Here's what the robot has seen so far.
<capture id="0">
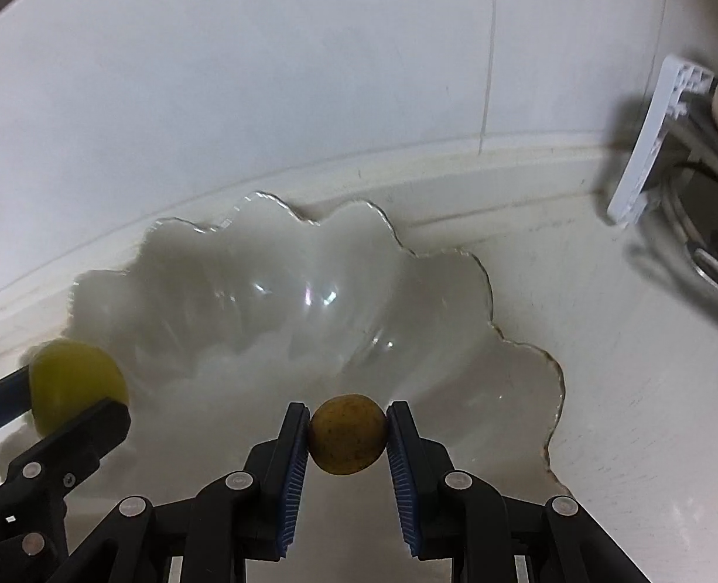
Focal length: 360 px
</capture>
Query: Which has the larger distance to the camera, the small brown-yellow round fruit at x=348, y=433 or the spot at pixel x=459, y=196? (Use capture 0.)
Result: spot at pixel x=459, y=196
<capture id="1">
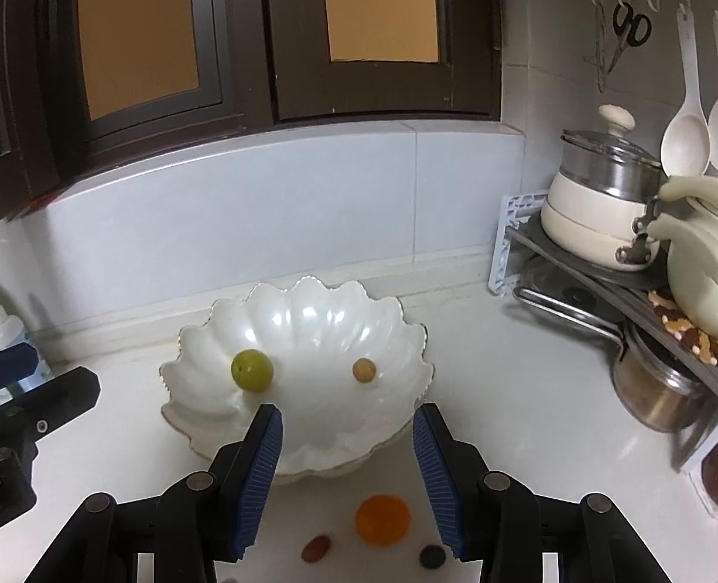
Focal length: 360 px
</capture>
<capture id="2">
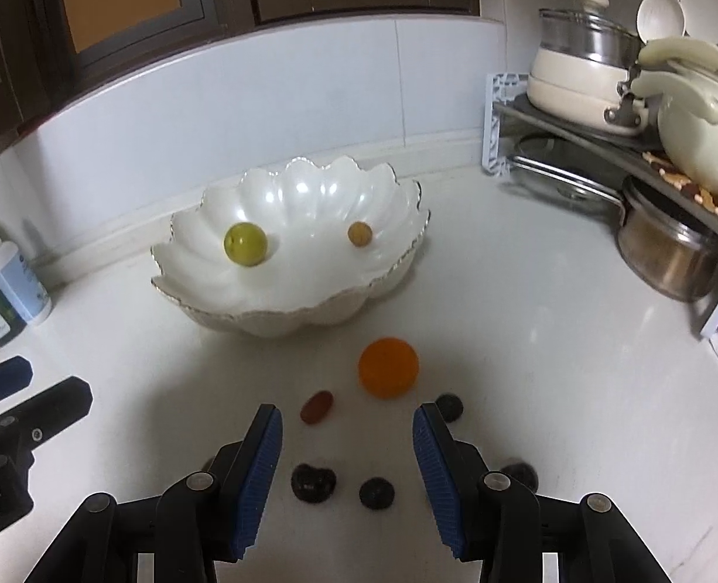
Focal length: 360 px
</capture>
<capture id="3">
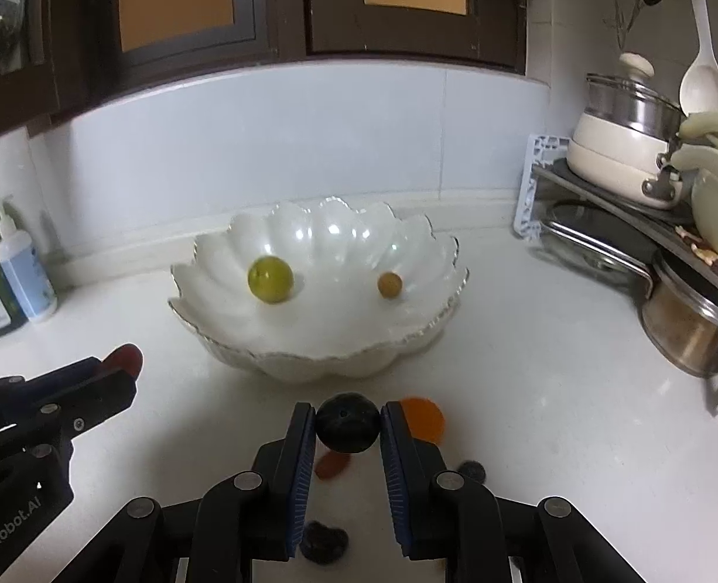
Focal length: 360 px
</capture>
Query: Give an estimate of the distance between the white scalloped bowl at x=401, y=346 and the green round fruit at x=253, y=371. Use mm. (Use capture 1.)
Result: 165
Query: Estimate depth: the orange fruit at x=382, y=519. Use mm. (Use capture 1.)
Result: 245
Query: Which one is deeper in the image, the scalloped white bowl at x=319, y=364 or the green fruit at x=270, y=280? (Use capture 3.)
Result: green fruit
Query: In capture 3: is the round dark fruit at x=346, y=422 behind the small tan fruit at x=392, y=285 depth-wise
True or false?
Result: False
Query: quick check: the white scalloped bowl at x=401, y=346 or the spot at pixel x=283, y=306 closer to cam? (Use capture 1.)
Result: white scalloped bowl at x=401, y=346
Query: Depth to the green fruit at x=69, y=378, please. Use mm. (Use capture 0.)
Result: 97
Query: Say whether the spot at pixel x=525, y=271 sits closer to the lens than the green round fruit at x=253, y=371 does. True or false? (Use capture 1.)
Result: False
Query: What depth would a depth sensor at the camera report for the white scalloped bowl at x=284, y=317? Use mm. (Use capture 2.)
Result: 254
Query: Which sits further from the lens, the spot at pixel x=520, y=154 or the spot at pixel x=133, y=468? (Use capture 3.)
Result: spot at pixel x=520, y=154
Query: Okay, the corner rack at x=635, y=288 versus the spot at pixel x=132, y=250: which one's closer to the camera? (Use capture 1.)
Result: corner rack at x=635, y=288
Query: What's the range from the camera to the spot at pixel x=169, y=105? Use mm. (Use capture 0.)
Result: 167
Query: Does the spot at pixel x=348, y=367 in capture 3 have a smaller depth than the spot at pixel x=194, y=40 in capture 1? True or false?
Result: True
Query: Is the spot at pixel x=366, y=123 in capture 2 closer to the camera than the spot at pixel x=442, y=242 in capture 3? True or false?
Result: False
